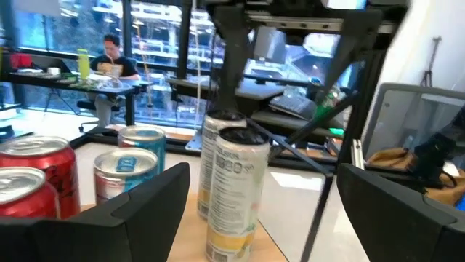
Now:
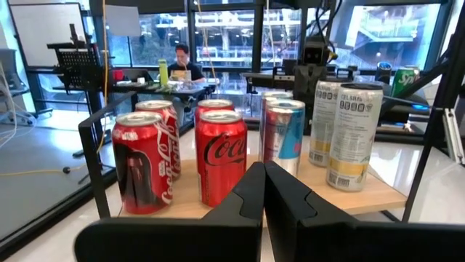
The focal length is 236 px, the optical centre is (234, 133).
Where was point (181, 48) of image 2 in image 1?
[110, 39]
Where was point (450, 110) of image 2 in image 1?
[358, 141]
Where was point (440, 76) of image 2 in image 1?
[351, 106]
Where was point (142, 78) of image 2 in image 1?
[55, 69]
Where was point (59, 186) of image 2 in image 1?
out of view
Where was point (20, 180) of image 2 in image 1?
out of view
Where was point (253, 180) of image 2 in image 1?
on the gripper
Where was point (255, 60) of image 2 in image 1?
[182, 64]
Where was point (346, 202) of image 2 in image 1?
out of view
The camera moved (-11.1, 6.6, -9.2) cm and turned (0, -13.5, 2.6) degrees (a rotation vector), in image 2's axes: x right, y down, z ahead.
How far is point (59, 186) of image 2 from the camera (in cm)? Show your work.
In image 1: out of view, so can't triangulate
Depth by eye ≈ 198.7 cm
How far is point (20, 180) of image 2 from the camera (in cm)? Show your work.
In image 1: out of view, so can't triangulate
Depth by eye ≈ 206.7 cm
